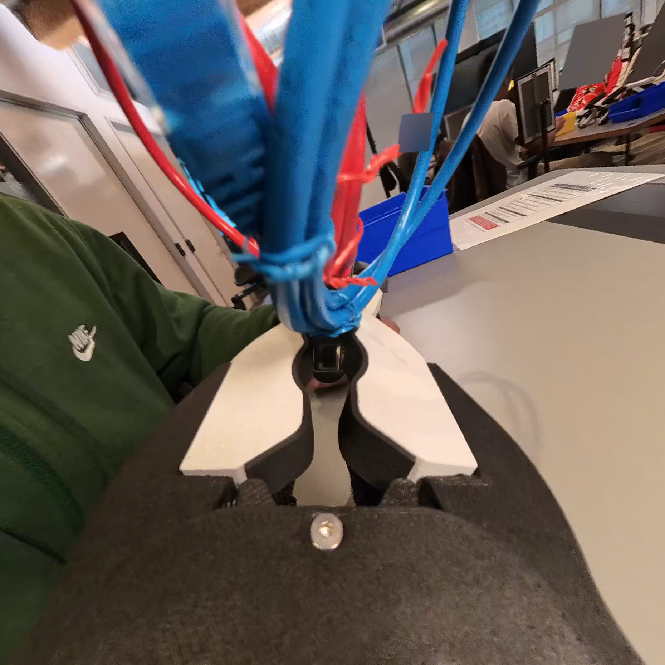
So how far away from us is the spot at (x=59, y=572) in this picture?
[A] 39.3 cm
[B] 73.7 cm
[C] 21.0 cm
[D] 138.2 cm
C
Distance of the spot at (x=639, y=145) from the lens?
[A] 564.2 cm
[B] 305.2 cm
B
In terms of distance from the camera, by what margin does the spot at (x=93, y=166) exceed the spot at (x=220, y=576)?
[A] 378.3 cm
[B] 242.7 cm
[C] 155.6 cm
B
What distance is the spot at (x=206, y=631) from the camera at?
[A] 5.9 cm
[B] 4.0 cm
B
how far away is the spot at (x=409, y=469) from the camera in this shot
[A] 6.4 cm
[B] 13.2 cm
A
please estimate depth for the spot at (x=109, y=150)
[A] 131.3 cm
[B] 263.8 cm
B
